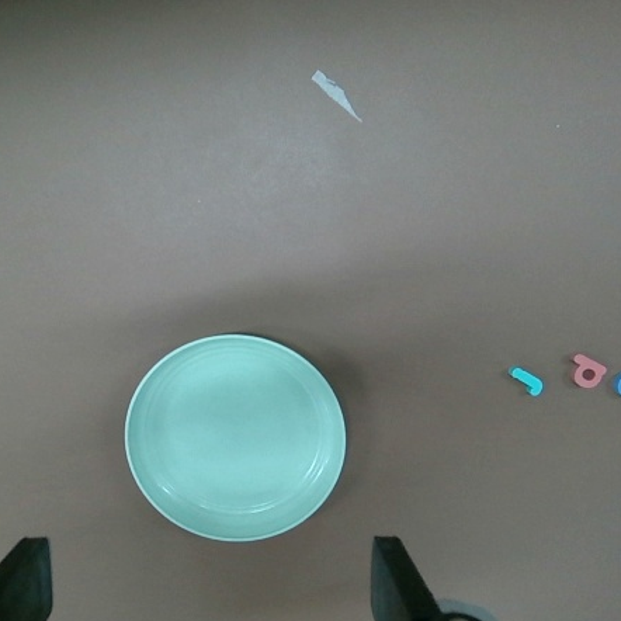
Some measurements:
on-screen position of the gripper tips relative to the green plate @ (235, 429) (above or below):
below
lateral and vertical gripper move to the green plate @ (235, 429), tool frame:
left: 1 millimeter, then down: 46 millimeters
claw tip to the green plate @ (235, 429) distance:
337 millimeters
